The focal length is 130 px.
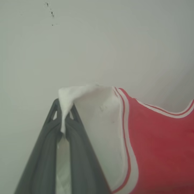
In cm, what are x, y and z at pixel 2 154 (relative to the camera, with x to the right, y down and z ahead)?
(-20.3, 12.7, 25.2)

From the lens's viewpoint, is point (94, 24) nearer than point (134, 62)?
Yes

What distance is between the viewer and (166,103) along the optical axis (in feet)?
1.179

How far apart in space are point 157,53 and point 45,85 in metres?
0.255

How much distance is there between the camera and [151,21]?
302mm

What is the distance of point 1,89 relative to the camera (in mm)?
224

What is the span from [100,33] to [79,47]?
5.1 centimetres

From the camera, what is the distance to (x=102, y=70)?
287 mm

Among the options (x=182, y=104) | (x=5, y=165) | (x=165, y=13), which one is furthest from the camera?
(x=182, y=104)

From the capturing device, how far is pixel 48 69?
24.8 cm

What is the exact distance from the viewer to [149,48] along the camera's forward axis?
312 mm

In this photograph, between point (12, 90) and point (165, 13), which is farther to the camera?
point (165, 13)

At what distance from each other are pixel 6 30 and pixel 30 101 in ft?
0.466

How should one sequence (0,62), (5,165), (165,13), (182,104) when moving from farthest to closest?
(182,104), (165,13), (5,165), (0,62)

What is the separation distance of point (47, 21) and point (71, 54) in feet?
0.248

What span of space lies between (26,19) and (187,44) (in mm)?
362

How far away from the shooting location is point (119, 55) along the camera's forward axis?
0.293m

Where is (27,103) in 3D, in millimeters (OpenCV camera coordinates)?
(-141, 13, 247)

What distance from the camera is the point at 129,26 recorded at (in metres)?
0.288

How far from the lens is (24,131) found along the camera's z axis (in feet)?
0.844

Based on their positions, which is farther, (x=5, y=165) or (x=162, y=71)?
(x=162, y=71)

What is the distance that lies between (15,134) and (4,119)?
0.040 metres

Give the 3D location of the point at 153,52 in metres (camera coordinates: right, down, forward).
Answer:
(0.122, -0.098, 0.318)
